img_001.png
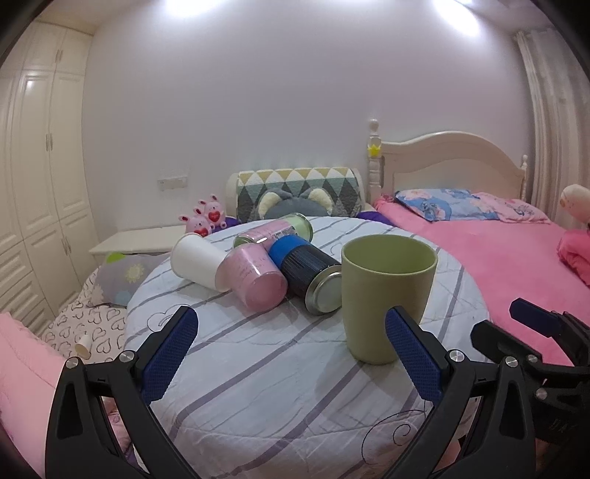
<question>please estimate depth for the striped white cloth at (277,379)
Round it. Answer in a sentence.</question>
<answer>That's 17 centimeters.</answer>
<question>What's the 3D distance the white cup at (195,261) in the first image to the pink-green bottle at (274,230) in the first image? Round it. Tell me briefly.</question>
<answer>Straight line: 13 centimeters.</answer>
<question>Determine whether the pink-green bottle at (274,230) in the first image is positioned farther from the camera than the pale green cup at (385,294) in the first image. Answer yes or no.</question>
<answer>yes</answer>
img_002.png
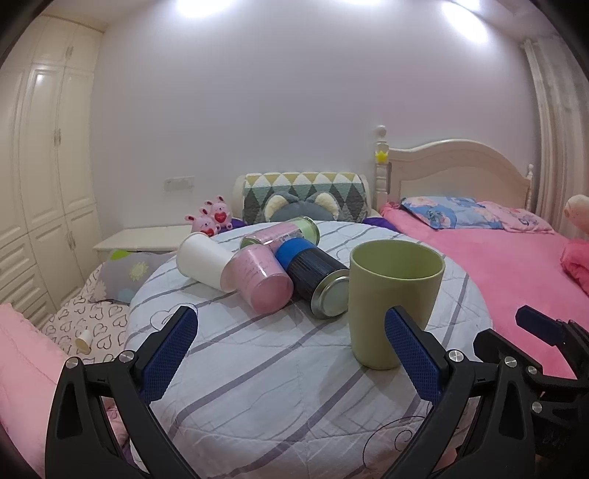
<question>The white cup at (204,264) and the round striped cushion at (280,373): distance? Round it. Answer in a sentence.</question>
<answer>My estimate is 17 centimeters.</answer>
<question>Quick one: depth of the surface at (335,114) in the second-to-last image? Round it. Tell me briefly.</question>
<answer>Roughly 117 centimeters from the viewpoint.</answer>
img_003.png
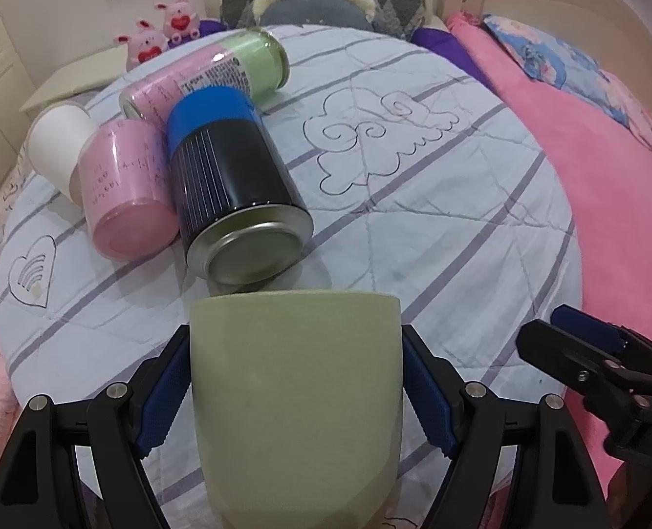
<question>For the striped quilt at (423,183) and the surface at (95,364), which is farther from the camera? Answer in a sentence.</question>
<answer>I'd go with the striped quilt at (423,183).</answer>
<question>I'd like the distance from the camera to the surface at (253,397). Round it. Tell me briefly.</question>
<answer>Depth: 8 centimeters.</answer>
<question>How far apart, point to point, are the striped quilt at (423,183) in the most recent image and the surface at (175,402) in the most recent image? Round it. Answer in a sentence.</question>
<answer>I'd say 20 centimeters.</answer>
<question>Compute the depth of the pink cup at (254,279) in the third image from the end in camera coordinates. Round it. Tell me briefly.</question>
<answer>Roughly 24 centimeters.</answer>
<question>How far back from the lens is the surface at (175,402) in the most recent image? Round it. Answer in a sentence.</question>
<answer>The camera is 8 centimeters from the surface at (175,402) in the most recent image.</answer>
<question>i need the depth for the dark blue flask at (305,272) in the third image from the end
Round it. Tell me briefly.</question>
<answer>24 centimeters, roughly.</answer>
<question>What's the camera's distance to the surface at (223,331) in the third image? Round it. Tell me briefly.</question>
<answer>Maybe 8 centimeters.</answer>
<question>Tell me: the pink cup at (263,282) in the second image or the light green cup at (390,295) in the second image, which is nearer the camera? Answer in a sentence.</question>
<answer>The nearer one is the light green cup.</answer>
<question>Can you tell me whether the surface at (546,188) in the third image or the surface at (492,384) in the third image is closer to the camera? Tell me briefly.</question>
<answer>Going with the surface at (492,384) in the third image.</answer>
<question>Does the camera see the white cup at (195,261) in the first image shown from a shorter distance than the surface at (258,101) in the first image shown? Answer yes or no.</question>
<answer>yes</answer>
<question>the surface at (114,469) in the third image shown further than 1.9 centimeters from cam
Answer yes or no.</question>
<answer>yes</answer>
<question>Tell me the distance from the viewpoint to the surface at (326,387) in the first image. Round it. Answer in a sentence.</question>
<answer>The camera is 16 centimeters from the surface at (326,387) in the first image.</answer>
